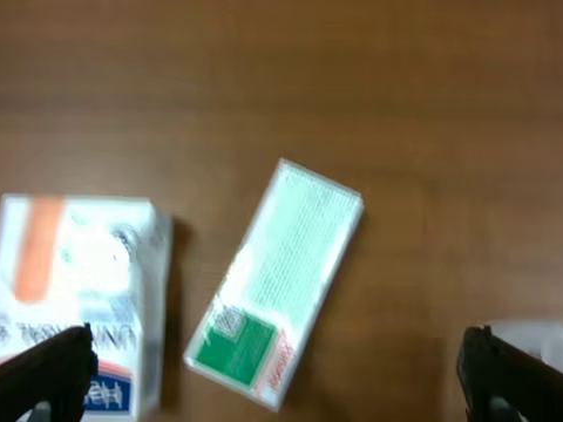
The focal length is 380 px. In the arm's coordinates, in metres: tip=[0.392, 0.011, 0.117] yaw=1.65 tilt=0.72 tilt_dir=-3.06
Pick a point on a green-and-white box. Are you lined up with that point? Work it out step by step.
Green-and-white box: at (272, 279)
Spot straight below the gripper: (277, 330)
Gap right in the picture ≈ -0.003 m
Gap up in the picture ≈ 0.026 m
Picture right, in the arm's axes = (cos(yaw), sin(yaw)) = (cos(1.65), sin(1.65)) = (-0.079, 0.997)
Picture up, in the arm's axes = (-sin(yaw), cos(yaw)) = (-0.997, -0.079)
Move = gap right * picture right + gap up * picture up = -0.003 * (-0.079, 0.997) + 0.026 * (-0.997, -0.079) = (-0.026, -0.005) m
Goal = tip + move = (0.392, 0.011) + (-0.026, -0.005) = (0.366, 0.006) m
Distance to move = sqrt((-0.026)^2 + (-0.005)^2) = 0.026 m
Lined up (within 0.02 m)? 0.026 >= 0.02, so no
